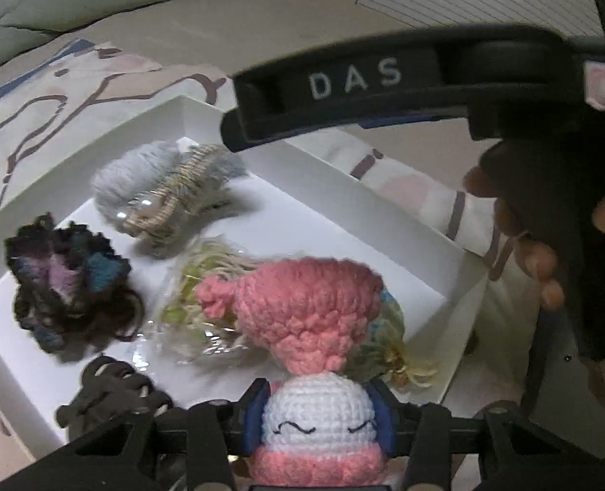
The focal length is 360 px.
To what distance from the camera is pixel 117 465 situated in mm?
60

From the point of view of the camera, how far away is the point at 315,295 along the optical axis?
0.13m

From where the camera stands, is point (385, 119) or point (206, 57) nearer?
point (385, 119)

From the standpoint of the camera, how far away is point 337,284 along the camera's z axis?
130 mm

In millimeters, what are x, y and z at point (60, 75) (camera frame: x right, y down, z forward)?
(-348, -264, 394)

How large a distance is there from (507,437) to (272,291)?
94 mm

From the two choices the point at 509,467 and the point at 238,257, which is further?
the point at 238,257

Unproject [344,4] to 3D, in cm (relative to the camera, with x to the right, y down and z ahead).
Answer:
(10.3, -67.5, 82.8)

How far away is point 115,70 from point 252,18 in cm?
37.0

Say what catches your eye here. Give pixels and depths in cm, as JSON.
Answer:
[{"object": "dark crochet scrunchie", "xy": [64, 284], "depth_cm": 17.4}, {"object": "white box", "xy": [184, 106], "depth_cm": 32.0}]

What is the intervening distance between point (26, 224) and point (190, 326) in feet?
0.58

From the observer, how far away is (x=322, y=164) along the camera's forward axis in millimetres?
274

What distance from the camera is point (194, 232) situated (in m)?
0.27

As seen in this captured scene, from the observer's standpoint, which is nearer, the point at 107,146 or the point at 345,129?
the point at 107,146

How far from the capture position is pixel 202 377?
206 mm

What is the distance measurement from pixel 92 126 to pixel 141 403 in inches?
12.81

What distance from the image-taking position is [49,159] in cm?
30.3

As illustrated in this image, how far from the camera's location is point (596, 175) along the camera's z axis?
0.08m
